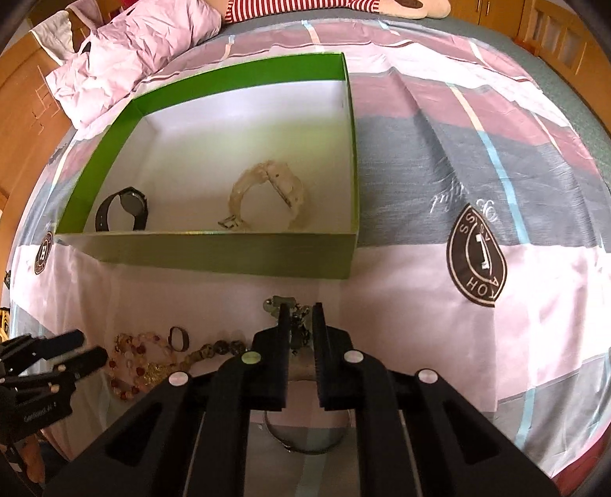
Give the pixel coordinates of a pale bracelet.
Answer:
[267, 198]

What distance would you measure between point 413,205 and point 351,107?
9.4 cm

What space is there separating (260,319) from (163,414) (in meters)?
0.117

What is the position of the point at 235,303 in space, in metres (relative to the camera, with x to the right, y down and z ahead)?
(-0.052, 0.040, 0.170)

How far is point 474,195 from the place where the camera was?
0.182 meters

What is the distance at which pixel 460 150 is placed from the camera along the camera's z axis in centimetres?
20.4

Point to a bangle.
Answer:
(306,437)

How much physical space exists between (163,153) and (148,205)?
84 millimetres

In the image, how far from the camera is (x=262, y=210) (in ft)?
0.650

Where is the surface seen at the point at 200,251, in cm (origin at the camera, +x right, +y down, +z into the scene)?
(-6.3, 0.2, 13.7)

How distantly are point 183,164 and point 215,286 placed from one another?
154 millimetres

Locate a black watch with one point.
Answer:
(123, 209)

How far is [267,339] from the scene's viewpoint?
91 millimetres

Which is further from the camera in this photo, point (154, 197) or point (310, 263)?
point (154, 197)

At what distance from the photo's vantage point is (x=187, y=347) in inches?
6.28

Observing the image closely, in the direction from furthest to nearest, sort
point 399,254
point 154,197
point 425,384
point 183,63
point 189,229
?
point 183,63
point 154,197
point 189,229
point 399,254
point 425,384

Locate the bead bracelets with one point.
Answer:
[137,363]

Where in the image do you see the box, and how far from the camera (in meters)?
[213, 252], 0.137 meters

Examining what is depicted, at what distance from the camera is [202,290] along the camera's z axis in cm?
17.7

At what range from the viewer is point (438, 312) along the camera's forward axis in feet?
0.492

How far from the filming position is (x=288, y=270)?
15.9 centimetres
